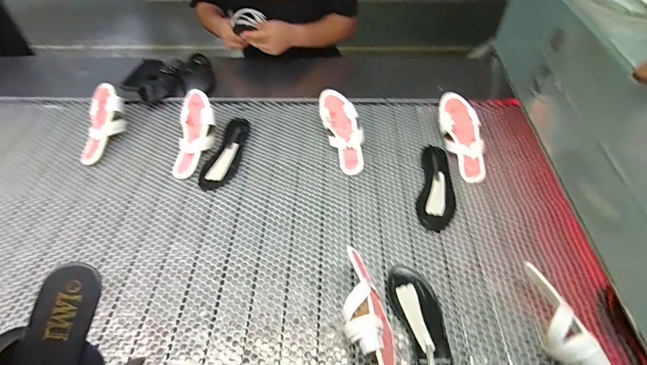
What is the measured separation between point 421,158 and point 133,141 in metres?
0.783

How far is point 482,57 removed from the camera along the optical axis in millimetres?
1638

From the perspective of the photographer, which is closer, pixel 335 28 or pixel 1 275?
pixel 1 275

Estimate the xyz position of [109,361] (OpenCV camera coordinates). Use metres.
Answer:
(-0.376, 0.315, 0.658)

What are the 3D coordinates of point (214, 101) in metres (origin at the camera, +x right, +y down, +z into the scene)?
(-0.323, -0.240, 1.119)

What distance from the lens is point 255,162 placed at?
3.221 ft

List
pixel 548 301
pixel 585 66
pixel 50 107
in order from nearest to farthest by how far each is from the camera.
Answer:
pixel 585 66
pixel 548 301
pixel 50 107

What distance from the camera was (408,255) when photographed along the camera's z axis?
798 millimetres

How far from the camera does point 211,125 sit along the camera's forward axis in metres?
0.988

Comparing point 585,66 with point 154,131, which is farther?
point 154,131

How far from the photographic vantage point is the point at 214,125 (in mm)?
1003

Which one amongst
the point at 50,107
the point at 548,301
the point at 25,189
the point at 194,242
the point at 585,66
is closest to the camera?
the point at 585,66

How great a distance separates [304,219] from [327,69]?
0.696 meters

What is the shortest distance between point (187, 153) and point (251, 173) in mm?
173

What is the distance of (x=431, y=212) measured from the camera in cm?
86.9

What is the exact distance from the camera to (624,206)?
71.3 cm

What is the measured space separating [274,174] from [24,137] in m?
0.737

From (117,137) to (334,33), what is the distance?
727 mm

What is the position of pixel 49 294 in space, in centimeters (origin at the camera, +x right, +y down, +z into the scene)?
(-29.0, 11.8, 39.5)

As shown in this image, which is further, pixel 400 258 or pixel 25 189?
pixel 25 189

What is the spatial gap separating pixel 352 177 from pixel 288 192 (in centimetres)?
16.3

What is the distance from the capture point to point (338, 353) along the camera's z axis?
0.666m

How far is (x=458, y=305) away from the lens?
0.724m
